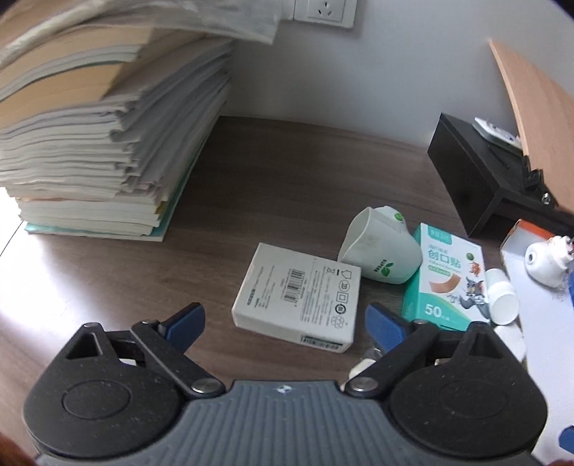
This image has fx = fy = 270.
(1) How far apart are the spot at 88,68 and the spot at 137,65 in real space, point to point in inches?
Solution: 1.4
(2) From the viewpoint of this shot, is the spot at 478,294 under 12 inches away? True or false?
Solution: true
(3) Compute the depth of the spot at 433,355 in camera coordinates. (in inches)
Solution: 3.3
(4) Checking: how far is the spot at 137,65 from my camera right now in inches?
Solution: 4.9
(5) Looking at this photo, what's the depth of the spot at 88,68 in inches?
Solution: 3.8
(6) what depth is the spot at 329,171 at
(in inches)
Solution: 12.0
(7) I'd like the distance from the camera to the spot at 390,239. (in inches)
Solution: 6.9
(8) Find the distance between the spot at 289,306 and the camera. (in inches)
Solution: 6.4
